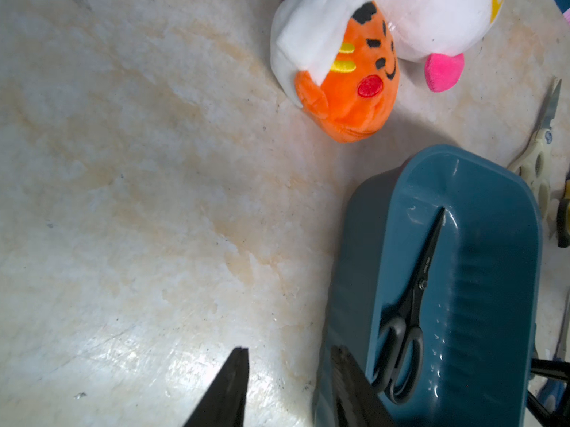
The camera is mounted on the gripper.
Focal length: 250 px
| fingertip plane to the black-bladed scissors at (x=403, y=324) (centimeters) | 9.0 |
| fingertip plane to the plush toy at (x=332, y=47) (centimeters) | 9.4 |
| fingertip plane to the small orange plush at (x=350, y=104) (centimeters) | 9.7 |
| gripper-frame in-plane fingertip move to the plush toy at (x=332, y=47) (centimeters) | right 2.1; up 10.6 |
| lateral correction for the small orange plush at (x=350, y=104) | right |
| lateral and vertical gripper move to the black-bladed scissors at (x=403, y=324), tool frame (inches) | right 3.8; down 3.4 |
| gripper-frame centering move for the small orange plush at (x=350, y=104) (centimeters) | right 3.4; up 8.0 |
